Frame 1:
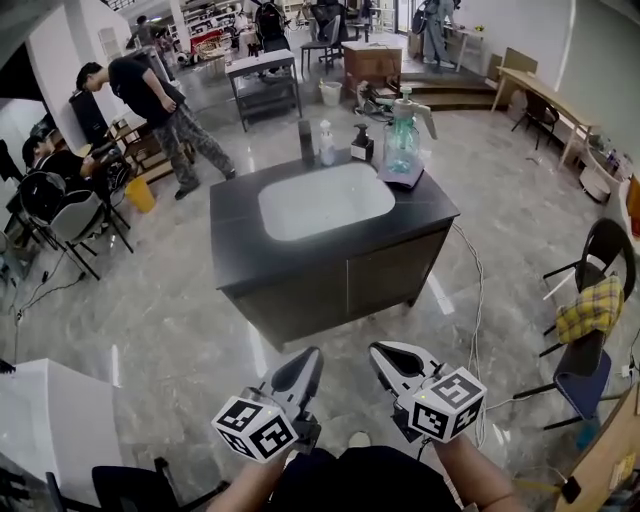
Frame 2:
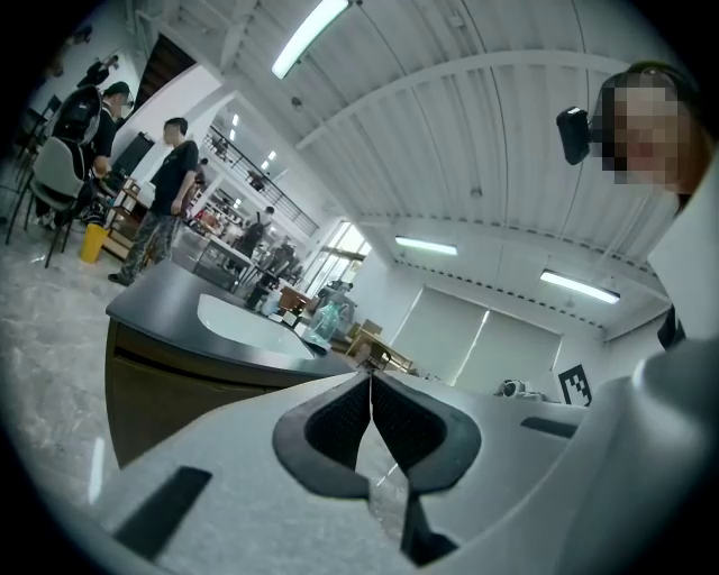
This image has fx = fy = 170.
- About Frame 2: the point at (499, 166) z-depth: 1.23 m.
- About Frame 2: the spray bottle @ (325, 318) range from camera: 0.81 m.
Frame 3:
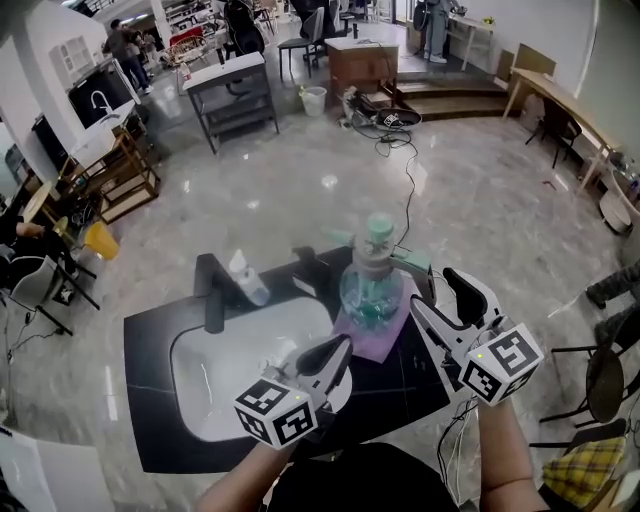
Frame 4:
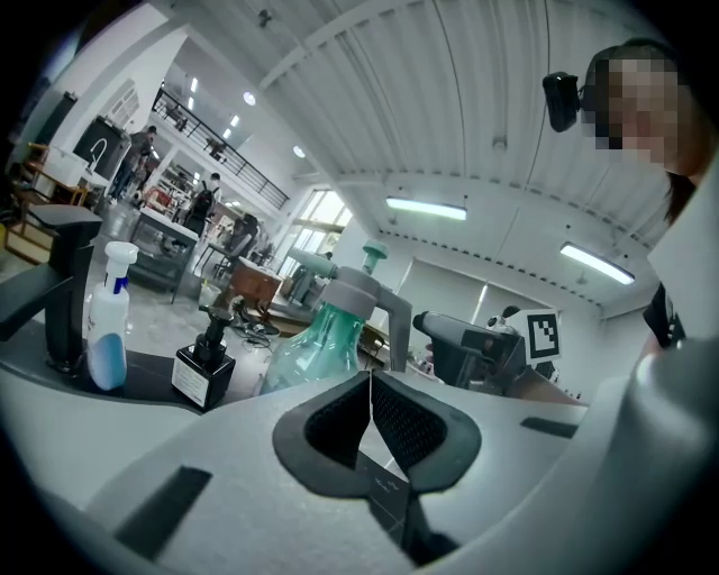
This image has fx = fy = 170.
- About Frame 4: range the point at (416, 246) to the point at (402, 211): 1.07 m.
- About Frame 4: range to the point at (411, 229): 3.58 m.
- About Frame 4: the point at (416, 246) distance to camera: 3.92 m.
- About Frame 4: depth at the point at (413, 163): 1.92 m.
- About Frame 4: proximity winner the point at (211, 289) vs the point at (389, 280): The point at (211, 289).
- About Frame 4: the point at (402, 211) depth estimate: 3.11 m.
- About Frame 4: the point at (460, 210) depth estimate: 1.85 m.
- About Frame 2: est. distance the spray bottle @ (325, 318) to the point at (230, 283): 2.57 m.
